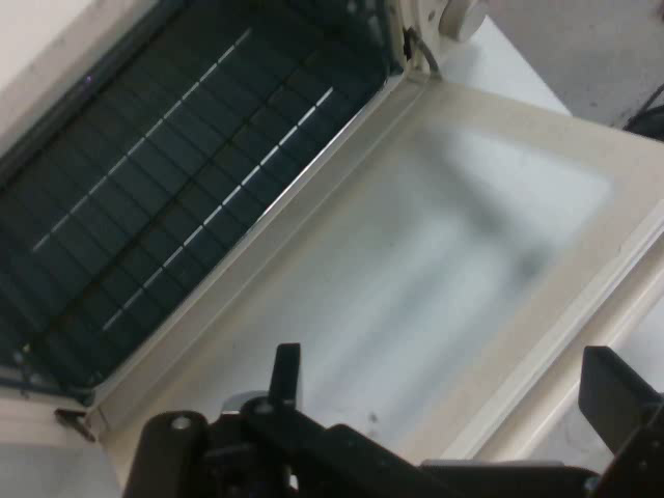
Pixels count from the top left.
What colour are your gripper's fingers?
My gripper's fingers are black.
Figure out whether the surface at (573, 319) or the surface at (499, 71) is nearer the camera.
the surface at (573, 319)
please estimate depth for the surface at (153, 133)
approx. 59.0 cm
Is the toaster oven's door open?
Yes, the door is open.
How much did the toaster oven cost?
Can't tell from the photo.
